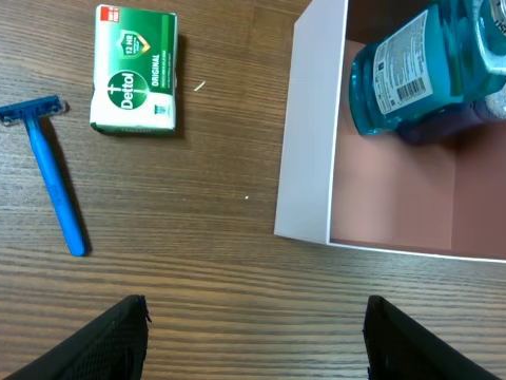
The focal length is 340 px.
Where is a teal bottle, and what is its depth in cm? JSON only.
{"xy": [439, 64], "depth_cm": 22.0}
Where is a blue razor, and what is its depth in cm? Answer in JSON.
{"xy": [28, 111], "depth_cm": 23.2}
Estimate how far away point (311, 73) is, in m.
0.25
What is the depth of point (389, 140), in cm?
32.6
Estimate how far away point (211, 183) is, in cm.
27.7
